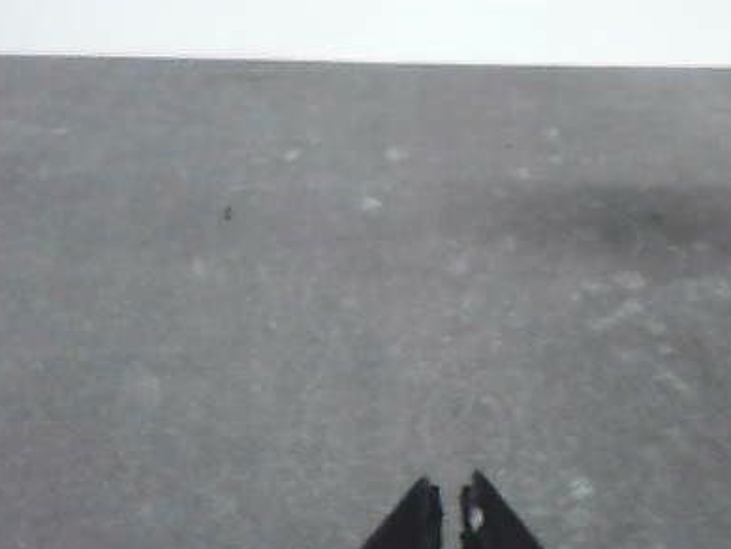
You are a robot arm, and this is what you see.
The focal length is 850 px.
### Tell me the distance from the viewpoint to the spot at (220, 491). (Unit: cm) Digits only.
29.1

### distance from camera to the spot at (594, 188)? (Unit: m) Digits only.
0.500

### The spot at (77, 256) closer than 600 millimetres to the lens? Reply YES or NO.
YES.

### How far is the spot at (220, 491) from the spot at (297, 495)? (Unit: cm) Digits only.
2.6

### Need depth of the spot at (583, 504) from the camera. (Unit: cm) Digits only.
28.1

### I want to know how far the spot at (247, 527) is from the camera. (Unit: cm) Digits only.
27.7

